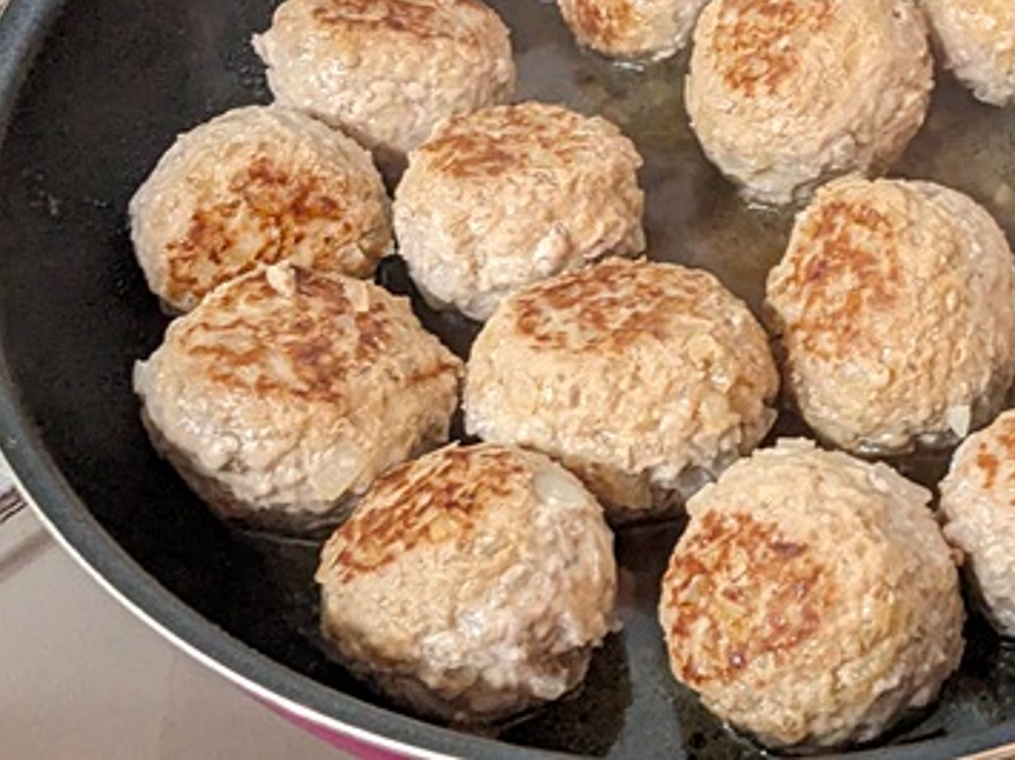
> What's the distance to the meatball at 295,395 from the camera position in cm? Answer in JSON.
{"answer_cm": 48.0}
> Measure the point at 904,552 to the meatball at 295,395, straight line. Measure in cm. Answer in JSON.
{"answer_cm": 10.6}
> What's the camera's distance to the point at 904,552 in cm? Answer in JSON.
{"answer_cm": 45.3}
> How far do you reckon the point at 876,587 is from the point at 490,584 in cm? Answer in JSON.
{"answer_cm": 6.1}
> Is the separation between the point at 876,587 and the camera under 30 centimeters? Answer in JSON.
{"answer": false}
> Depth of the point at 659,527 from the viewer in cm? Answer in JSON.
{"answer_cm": 49.5}
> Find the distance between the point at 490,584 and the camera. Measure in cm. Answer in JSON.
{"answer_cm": 45.5}
